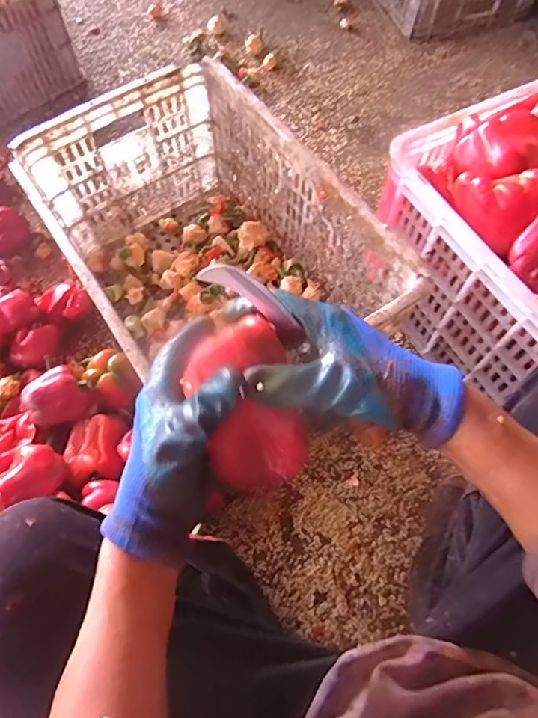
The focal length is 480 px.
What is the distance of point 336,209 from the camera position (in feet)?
2.135

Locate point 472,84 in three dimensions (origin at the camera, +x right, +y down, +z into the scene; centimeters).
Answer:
(47.8, -64.9, 115.1)

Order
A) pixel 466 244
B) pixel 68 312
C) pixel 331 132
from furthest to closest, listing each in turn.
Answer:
pixel 331 132
pixel 68 312
pixel 466 244

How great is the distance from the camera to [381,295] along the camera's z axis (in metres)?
0.678

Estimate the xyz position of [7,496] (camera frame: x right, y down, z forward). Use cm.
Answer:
(-32.5, 17.1, 58.5)

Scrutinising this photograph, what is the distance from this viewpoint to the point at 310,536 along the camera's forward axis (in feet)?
2.375

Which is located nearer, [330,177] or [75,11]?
[330,177]

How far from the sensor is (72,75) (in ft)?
3.532

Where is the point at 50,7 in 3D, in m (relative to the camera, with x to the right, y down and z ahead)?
(-0.453, -0.728, 0.940)

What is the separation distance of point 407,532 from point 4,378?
65.4cm

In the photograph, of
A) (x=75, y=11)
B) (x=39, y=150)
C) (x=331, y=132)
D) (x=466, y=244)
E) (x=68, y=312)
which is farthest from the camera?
(x=75, y=11)

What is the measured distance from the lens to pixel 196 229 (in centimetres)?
88.7

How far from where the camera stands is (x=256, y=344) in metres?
0.326

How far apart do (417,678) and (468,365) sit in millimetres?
474

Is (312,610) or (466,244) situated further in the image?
(312,610)

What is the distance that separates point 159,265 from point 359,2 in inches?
39.17

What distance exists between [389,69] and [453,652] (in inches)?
47.16

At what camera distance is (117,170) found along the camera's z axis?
2.599 feet

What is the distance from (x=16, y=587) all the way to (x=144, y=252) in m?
0.647

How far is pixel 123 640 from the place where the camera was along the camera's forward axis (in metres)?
0.291

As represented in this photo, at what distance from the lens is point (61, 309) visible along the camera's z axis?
31.87 inches

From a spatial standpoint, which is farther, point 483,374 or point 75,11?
point 75,11

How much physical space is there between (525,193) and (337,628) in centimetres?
59.9
